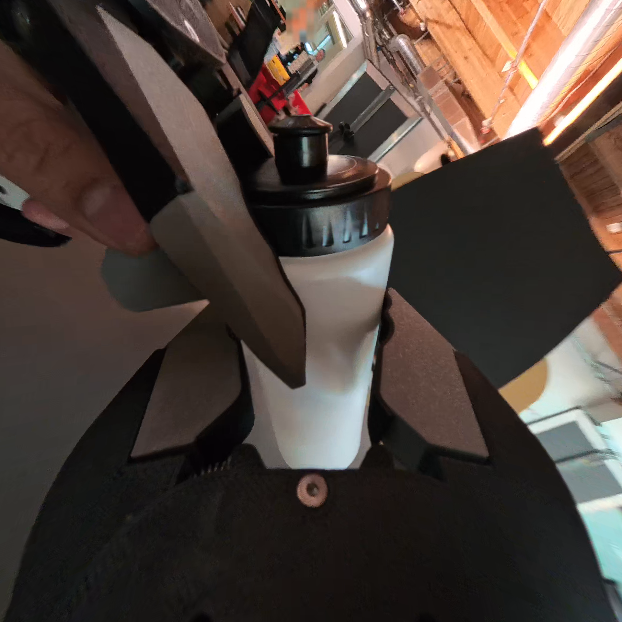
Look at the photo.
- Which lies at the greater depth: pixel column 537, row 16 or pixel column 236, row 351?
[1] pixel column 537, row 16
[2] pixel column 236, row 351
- 1
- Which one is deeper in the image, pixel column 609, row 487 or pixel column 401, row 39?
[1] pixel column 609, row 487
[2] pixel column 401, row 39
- 2
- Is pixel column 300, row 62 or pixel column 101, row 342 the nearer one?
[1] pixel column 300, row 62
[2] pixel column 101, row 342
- 2
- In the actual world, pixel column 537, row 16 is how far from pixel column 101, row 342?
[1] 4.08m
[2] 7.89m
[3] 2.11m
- 1
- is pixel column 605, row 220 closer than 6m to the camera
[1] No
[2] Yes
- 2
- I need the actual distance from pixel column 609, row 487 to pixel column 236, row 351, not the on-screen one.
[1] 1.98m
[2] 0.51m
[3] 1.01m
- 3
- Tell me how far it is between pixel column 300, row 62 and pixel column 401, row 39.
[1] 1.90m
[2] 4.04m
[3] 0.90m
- 1
